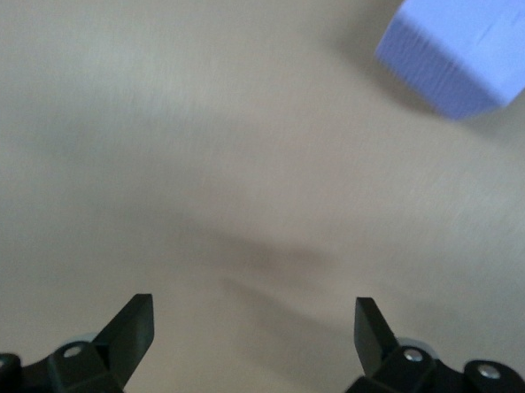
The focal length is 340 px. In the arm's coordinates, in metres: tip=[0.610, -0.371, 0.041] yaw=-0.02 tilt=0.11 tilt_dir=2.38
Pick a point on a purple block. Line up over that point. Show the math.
Purple block: pixel (471, 36)
Where the gripper would land: (265, 285)
Offset right in the image ≈ 0.091 m
Offset up in the image ≈ 0.120 m
Image right, in the arm's axes = (cos(yaw), sin(yaw)) = (cos(-0.02), sin(-0.02)) = (1.000, -0.020)
Image up, in the arm's axes = (-sin(yaw), cos(yaw)) = (0.020, 1.000)
Move = offset right × image right + offset up × image up = 0.091 × (1.000, -0.020) + 0.120 × (0.020, 1.000) = (0.093, 0.118) m
Goal = tip + move = (0.610, -0.371) + (0.093, 0.118) = (0.703, -0.253) m
Distance to move = √(0.093² + 0.118²) = 0.150 m
Lined up before moving (within 0.02 m)? 0.150 ≥ 0.02, so no
